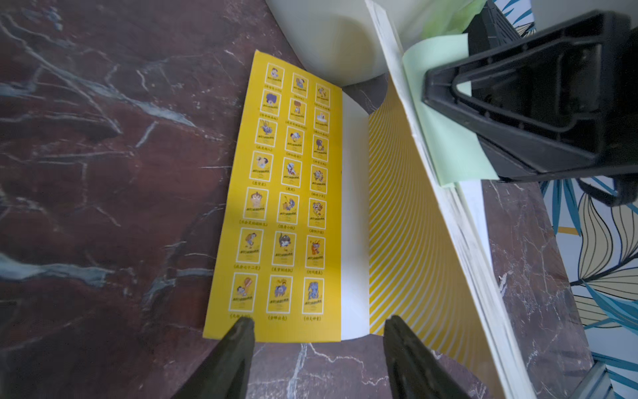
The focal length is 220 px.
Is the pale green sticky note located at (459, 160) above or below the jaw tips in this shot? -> above
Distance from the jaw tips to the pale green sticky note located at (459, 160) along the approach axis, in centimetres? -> about 4 cm
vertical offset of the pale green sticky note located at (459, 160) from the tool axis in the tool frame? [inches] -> 2 in up
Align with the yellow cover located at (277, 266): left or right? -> left
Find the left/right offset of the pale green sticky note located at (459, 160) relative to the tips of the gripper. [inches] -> 3 in right
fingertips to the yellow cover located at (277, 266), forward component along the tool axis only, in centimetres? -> about 6 cm
